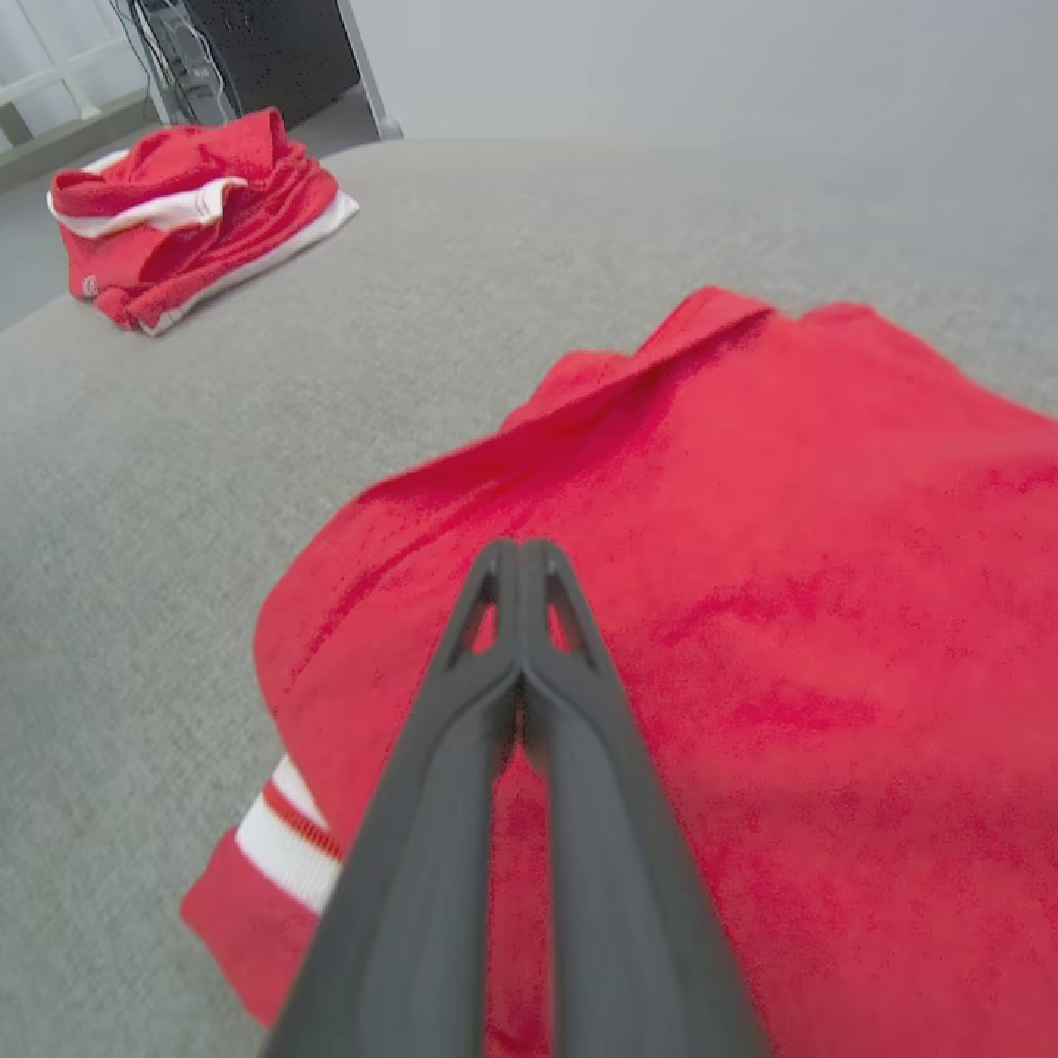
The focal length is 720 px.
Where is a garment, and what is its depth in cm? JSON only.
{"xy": [196, 207], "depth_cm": 34.5}
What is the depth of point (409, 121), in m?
0.930
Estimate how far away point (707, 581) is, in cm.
11.9
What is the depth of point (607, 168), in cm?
36.3
